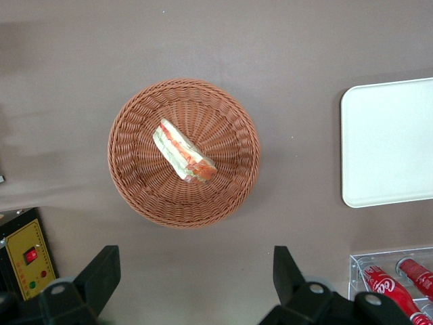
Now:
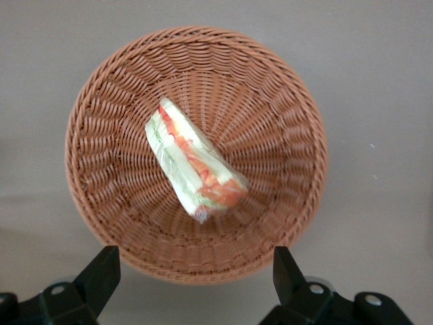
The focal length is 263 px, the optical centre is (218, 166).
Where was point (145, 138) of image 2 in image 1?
[153, 143]
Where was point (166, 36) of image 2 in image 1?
[162, 85]
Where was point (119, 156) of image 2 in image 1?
[137, 155]
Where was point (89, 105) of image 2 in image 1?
[120, 126]
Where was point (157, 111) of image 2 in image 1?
[159, 126]
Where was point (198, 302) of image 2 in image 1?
[193, 247]
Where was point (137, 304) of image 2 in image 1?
[154, 252]
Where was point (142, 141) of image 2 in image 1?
[151, 145]
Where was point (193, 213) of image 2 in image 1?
[184, 179]
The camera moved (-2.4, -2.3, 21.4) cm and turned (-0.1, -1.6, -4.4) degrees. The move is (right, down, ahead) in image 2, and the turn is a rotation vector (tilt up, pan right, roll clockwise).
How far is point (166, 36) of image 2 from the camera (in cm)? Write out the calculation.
Same point in image 1: (162, 85)
Lens distortion: small
Without the rotation = (162, 85) rotated by (0.1, 1.6, 4.4) degrees = (176, 81)
Disparity in y = 81 - 36 = 45 px
Pixels from centre = 81 - 166 = -85 px
Depth = (focal length * move down - pixels from centre * move ahead) / disparity = (263 * (-2.3) - (-85) * 21.4) / 45 = (-604.9 - (-1819)) / 45 = 1214.1 / 45 = 27.0 cm
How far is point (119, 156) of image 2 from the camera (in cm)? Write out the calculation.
Same point in image 1: (137, 155)
Lens distortion: small
Without the rotation = (137, 155) rotated by (0.1, 1.6, 4.4) degrees = (146, 149)
Disparity in x = 146 - 119 = 27 px
Pixels from centre = 146 - 218 = -72 px
Depth = (focal length * move right - pixels from centre * move ahead) / disparity = (263 * (-2.4) - (-72) * 21.4) / 27 = (-631.2 - (-1540.8)) / 27 = 909.6 / 27 = 33.7 cm
